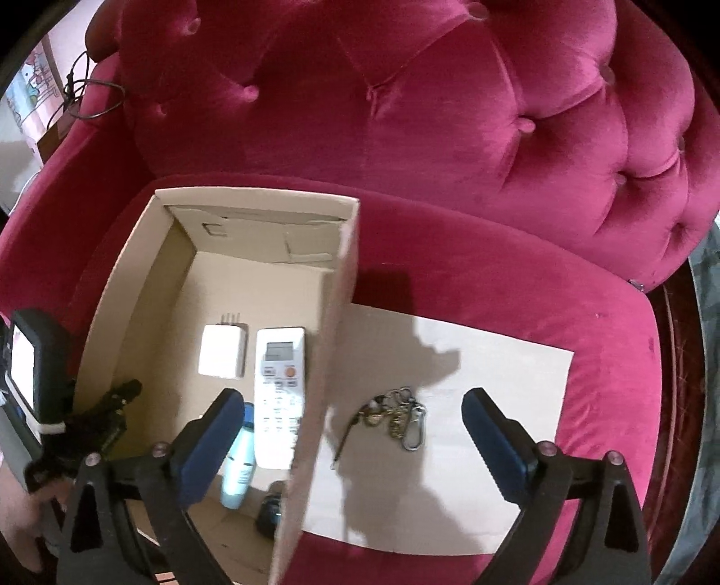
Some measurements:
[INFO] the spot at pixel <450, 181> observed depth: 32 cm
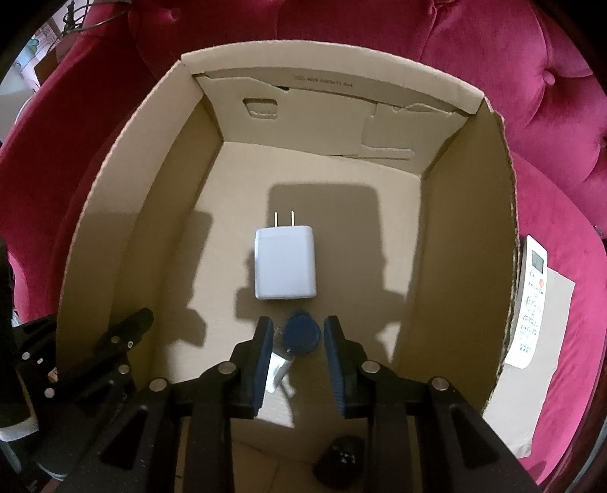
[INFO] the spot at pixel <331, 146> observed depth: 19 cm
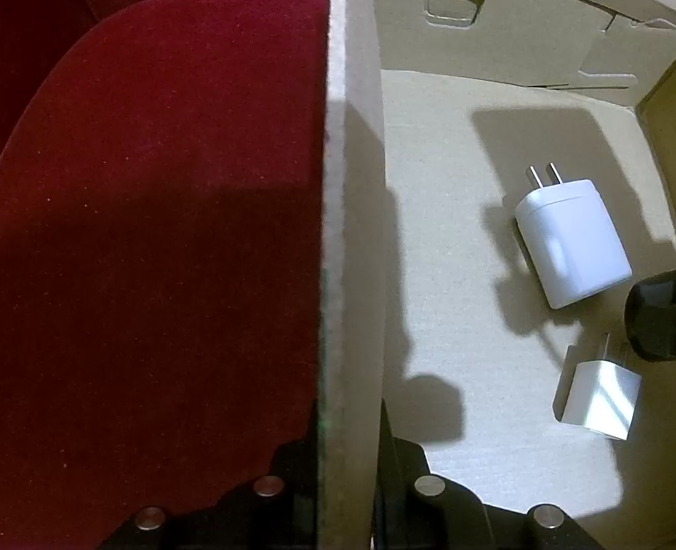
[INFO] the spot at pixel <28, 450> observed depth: 14 cm
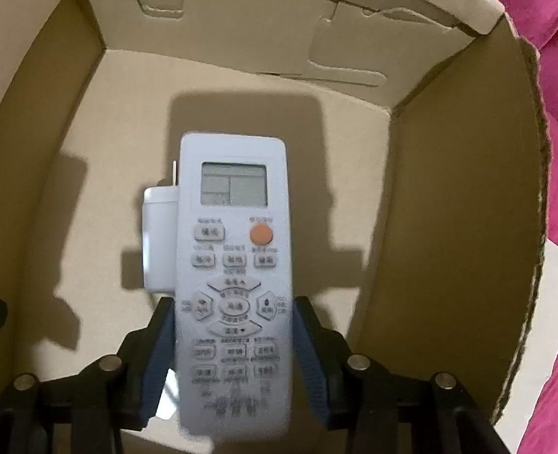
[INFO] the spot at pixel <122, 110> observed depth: 16 cm
